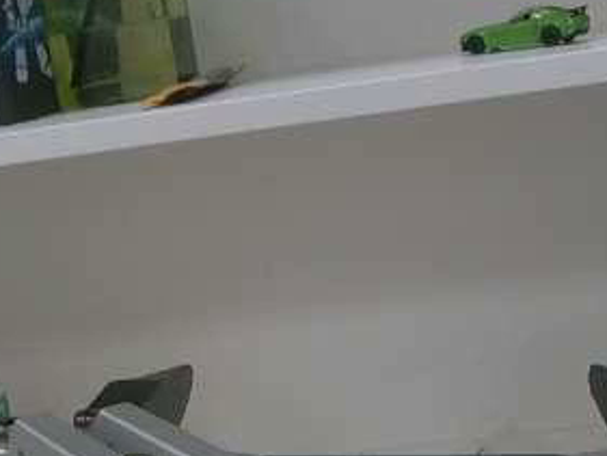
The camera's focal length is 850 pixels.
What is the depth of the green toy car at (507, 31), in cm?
53.0
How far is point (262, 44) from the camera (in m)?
0.695
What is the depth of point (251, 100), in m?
0.467
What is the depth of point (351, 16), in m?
0.687
